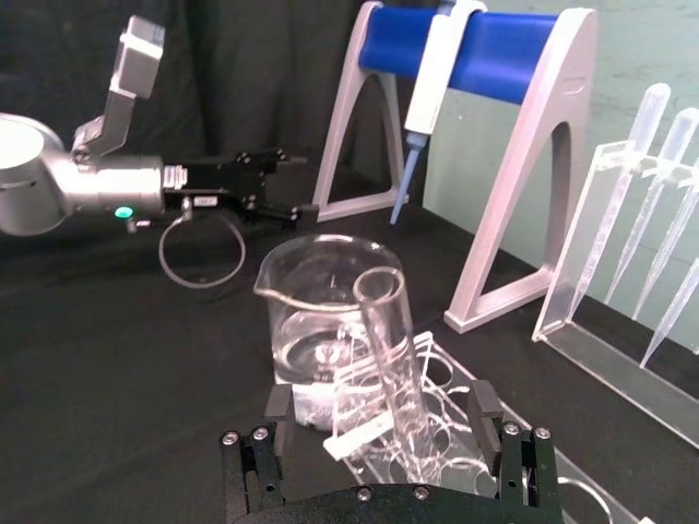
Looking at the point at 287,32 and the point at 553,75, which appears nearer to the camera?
the point at 553,75

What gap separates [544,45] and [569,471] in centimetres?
30.8

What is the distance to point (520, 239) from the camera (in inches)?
35.34

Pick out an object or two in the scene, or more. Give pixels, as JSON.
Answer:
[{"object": "test tube", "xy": [390, 348]}]

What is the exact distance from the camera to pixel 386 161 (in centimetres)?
100.4

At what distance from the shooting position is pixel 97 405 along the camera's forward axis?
32.9 cm

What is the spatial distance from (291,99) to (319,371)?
70.7 centimetres

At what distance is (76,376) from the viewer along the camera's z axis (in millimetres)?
352

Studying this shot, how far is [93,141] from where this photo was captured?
0.351 metres

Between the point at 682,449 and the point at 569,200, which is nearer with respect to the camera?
the point at 682,449

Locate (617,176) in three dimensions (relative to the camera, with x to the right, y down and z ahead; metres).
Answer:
(0.204, -0.066, 0.324)

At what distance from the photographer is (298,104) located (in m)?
0.872

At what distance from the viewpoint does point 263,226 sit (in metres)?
0.588

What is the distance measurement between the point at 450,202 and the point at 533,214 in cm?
22.4

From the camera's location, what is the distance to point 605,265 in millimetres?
762

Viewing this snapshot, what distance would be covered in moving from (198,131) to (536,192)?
65.4cm

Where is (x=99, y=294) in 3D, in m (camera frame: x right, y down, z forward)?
(-0.260, 0.033, 0.446)
